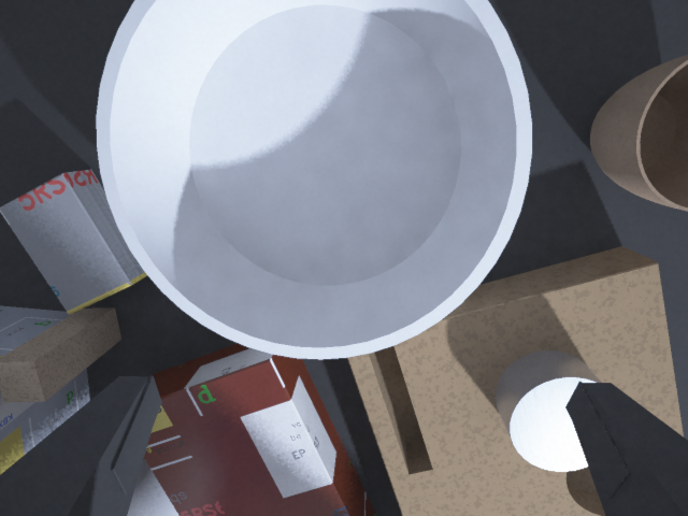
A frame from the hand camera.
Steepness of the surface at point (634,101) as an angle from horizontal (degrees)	88
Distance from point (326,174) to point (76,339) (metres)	0.13
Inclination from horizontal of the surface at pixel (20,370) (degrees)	1
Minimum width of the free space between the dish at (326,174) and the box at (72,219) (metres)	0.03
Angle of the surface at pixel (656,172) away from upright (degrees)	20
